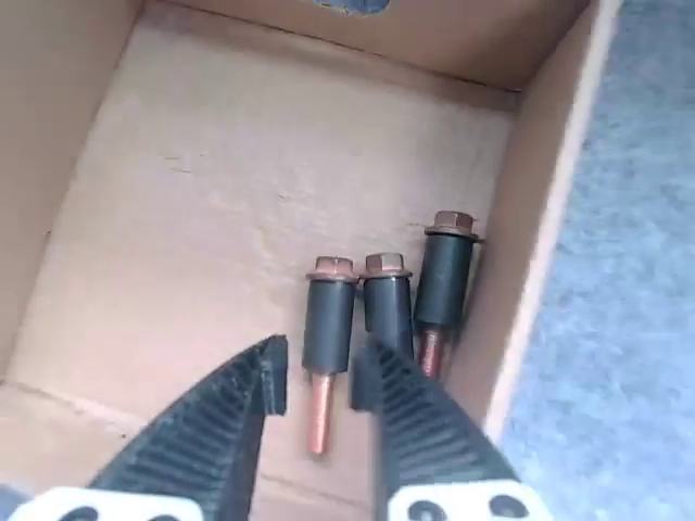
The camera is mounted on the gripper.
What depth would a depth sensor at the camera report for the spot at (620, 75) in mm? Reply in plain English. The camera is separated from the spot at (620, 75) by 203 mm.
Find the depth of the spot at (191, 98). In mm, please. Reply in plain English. The distance between the lens and the spot at (191, 98) is 220 mm.
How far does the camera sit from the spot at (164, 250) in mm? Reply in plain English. The distance between the lens and the spot at (164, 250) is 212 mm.
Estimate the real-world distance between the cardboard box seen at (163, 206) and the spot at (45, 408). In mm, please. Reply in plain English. The distance from the cardboard box seen at (163, 206) to the spot at (45, 408) is 97 mm.
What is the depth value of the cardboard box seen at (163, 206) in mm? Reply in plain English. The cardboard box seen at (163, 206) appears at a camera distance of 215 mm.
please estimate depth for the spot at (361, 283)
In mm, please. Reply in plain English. The z-distance from the camera to the spot at (361, 283) is 200 mm.
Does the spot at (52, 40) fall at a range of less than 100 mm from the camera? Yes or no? no
